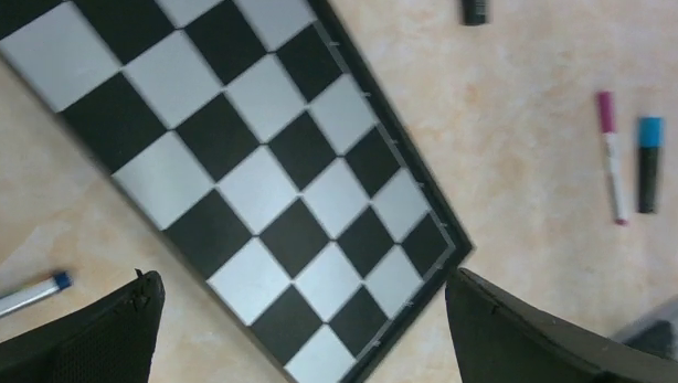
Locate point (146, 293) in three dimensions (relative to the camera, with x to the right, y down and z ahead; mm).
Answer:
(-53, 28, 127)

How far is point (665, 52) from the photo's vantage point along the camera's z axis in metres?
0.577

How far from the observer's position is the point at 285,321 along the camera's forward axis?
26.8 centimetres

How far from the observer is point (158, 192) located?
0.230m

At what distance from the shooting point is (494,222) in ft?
1.382

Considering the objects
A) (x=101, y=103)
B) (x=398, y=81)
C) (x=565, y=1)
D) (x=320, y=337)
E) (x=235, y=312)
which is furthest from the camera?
(x=565, y=1)

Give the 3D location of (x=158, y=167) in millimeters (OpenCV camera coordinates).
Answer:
(-89, -12, 230)

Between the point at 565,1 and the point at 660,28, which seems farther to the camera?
the point at 660,28

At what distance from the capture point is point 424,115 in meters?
0.376

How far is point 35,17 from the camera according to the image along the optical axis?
0.662 ft

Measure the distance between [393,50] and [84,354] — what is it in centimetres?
31.5

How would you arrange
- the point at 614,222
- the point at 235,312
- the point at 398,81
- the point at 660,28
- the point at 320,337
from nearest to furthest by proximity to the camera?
the point at 235,312
the point at 320,337
the point at 398,81
the point at 614,222
the point at 660,28

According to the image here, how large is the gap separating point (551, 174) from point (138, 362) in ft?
1.416

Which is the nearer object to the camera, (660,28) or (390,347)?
(390,347)

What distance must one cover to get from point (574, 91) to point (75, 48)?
1.450 ft

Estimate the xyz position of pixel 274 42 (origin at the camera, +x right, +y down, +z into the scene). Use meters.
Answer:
(-0.036, -0.081, 0.264)

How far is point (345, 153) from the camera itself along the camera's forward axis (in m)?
0.290

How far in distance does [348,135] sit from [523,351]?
0.207 meters

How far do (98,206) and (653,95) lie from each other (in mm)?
586

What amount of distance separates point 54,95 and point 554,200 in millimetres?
426

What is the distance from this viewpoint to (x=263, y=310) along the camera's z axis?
26.1cm

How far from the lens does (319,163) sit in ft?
0.919
